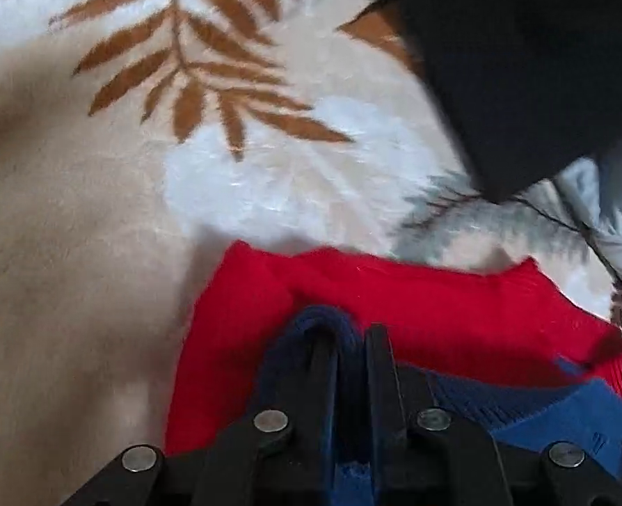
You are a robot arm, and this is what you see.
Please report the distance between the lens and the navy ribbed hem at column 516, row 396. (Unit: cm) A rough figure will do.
Roughly 14 cm from the viewpoint.
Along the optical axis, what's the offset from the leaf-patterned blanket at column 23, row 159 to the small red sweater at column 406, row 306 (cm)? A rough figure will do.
Roughly 6 cm farther from the camera.
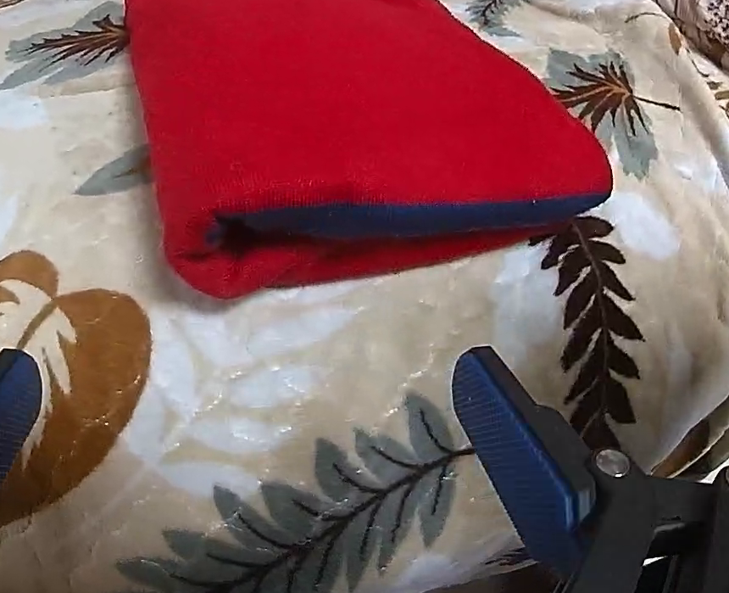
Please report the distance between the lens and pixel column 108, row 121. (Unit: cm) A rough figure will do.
Roughly 27 cm from the viewpoint.
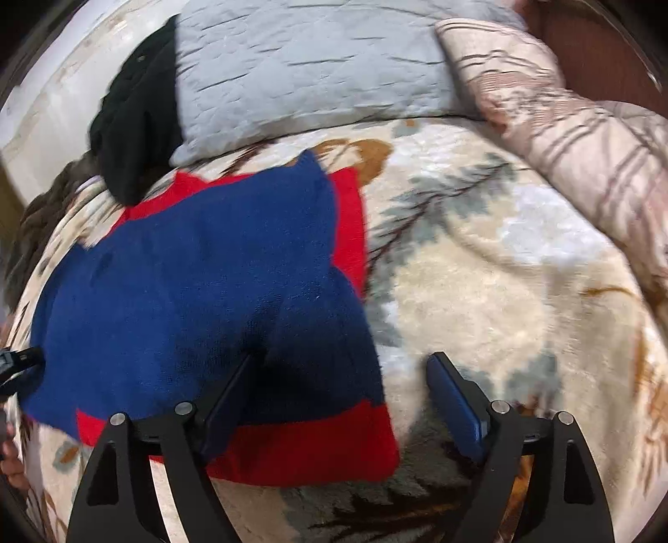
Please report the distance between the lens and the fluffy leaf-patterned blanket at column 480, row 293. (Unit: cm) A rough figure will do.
Roughly 13 cm from the viewpoint.
